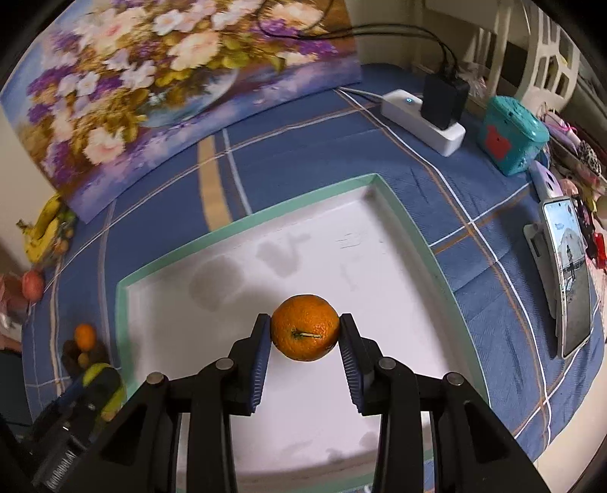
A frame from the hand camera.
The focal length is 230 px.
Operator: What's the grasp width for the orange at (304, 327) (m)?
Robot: 0.031 meters
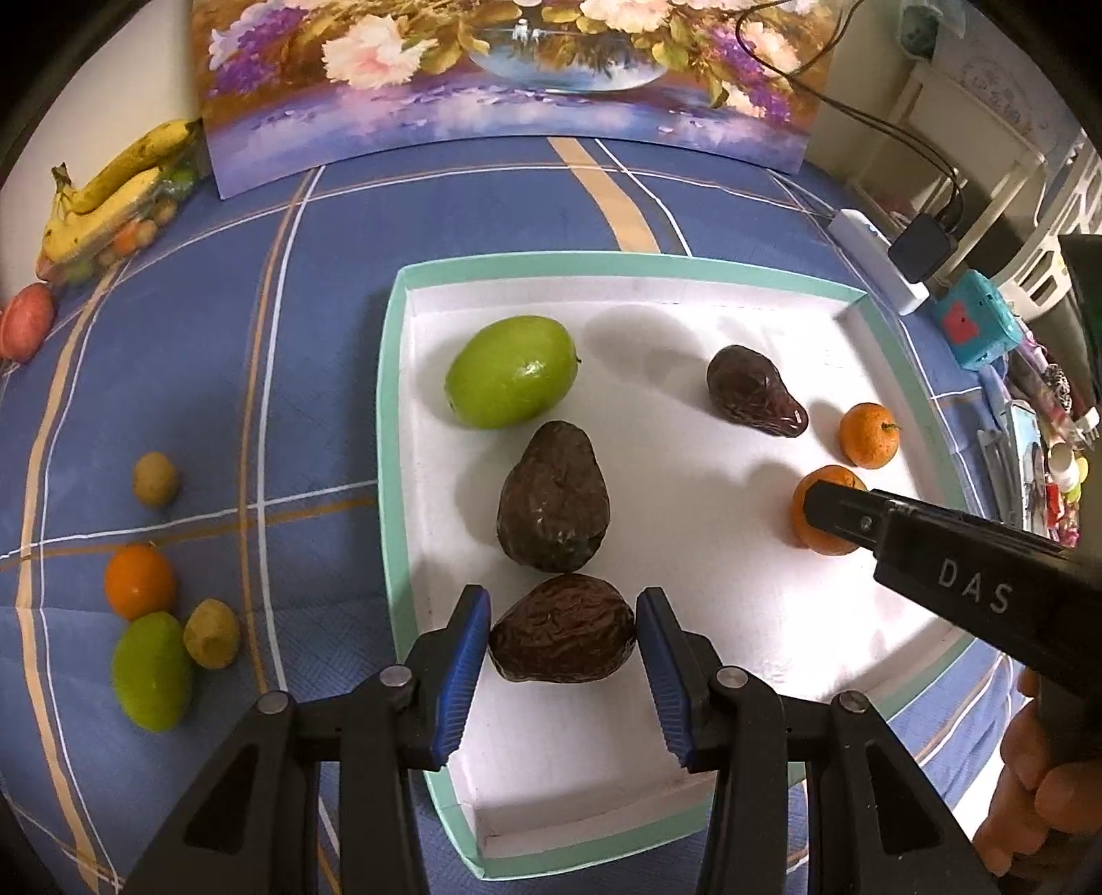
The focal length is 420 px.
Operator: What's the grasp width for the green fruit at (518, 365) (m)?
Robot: 0.048 meters
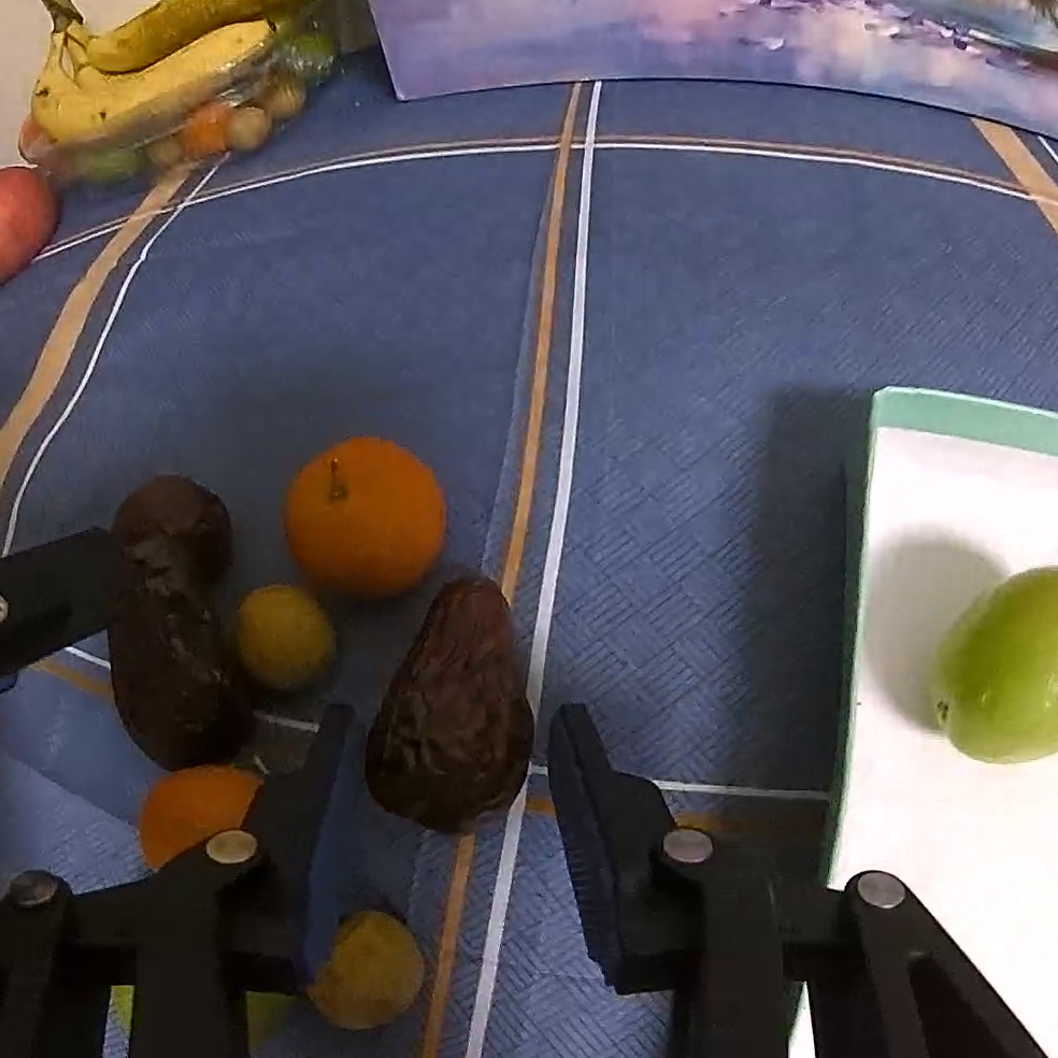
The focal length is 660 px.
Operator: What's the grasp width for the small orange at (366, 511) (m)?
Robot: 0.037 meters
